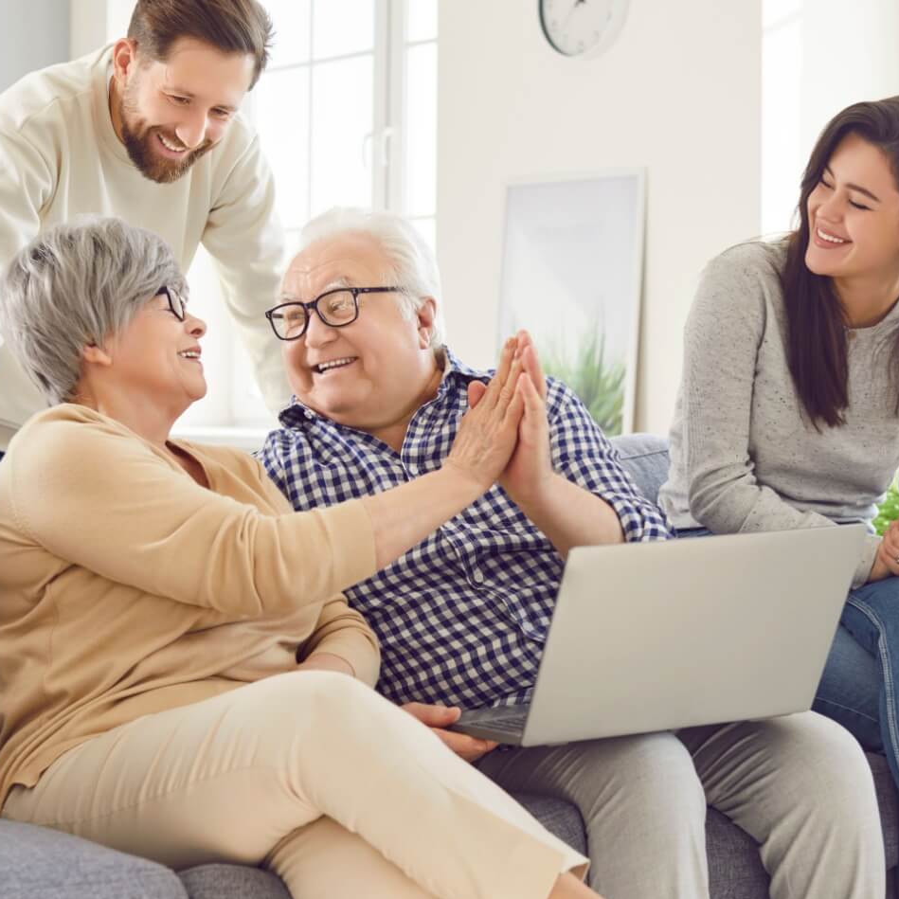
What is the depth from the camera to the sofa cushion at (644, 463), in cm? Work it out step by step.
Opposite edges: (651, 433), (651, 502)
Actual span across the line of sight ≈ 12.0 cm
Span in pixels = 502 − 433 = 69 px
Focal length ≈ 1590 px
Depth = focal length × actual span / span in pixels = 1590 × 12.0 / 69 = 276.5 cm
